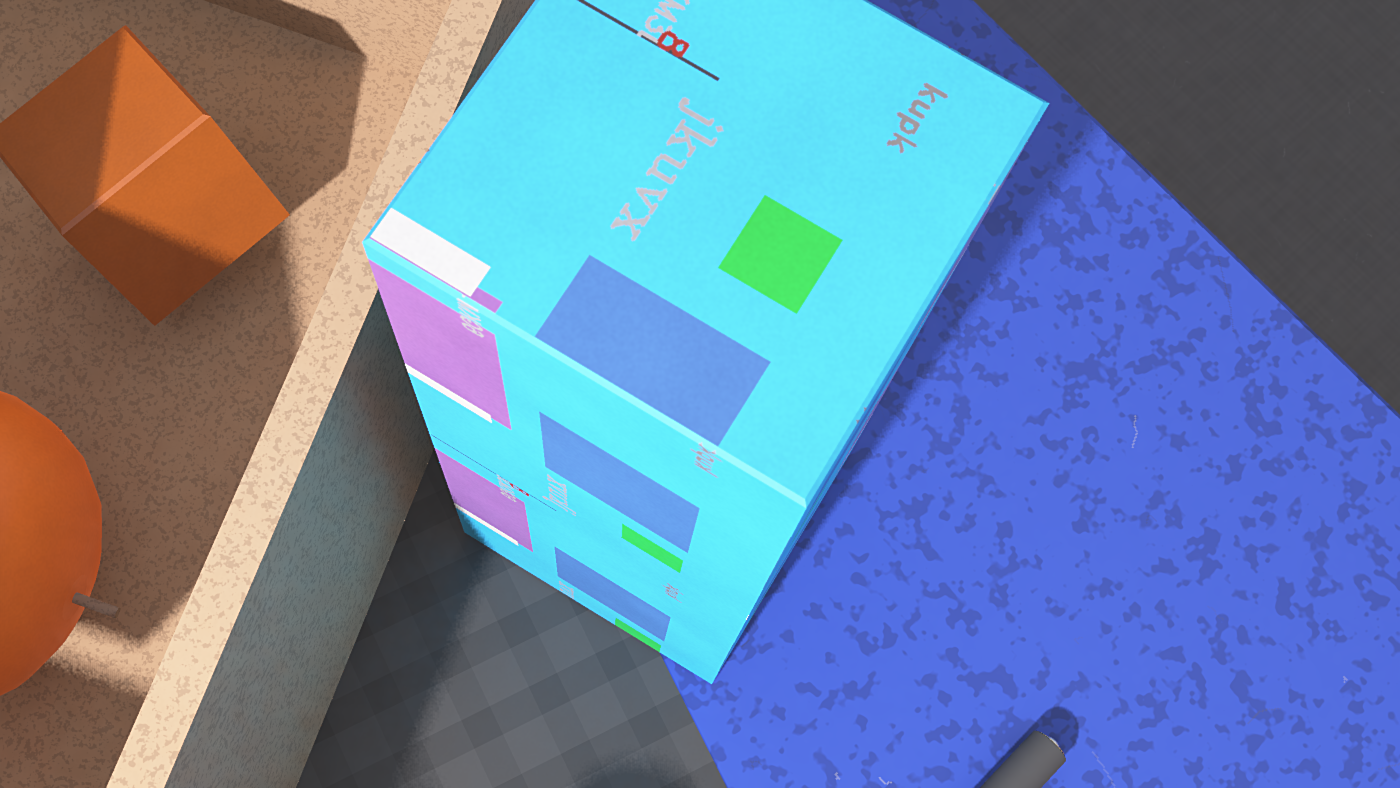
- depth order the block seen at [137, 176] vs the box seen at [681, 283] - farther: the block
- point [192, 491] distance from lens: 434 millimeters
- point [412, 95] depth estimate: 340 millimeters
